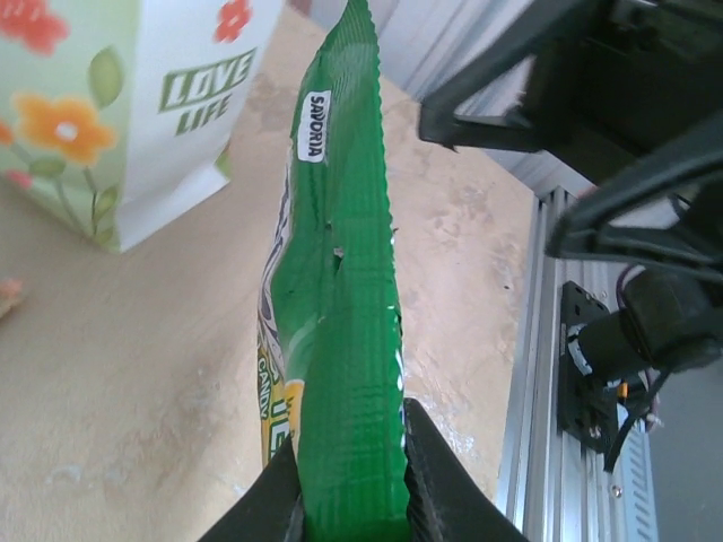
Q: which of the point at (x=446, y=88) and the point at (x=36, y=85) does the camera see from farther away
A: point at (x=36, y=85)
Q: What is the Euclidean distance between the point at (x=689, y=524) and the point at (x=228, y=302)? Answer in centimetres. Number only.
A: 47.4
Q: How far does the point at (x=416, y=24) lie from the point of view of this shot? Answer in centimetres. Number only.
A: 59.9
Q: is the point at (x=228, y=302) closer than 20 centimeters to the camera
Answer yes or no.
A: No
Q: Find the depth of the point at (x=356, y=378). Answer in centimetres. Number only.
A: 6.1
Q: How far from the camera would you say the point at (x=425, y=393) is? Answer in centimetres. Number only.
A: 35.0
